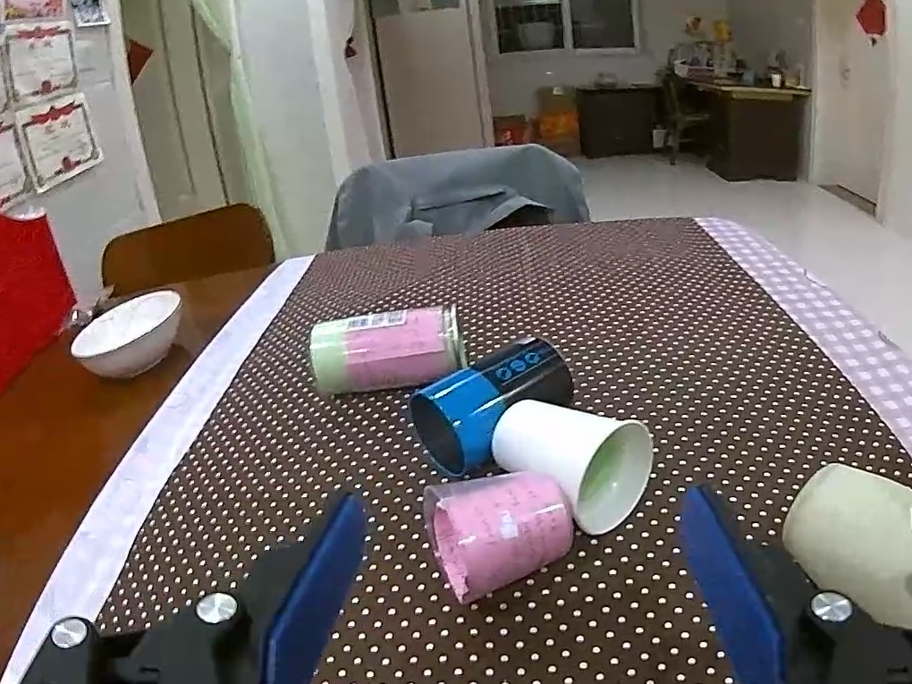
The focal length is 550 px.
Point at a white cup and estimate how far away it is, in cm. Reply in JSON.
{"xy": [577, 465], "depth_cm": 30.4}
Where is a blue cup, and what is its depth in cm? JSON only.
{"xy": [458, 412], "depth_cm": 35.5}
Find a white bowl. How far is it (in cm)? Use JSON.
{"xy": [110, 356], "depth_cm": 51.9}
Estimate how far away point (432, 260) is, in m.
0.748
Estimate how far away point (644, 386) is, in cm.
46.0
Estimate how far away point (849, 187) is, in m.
3.350
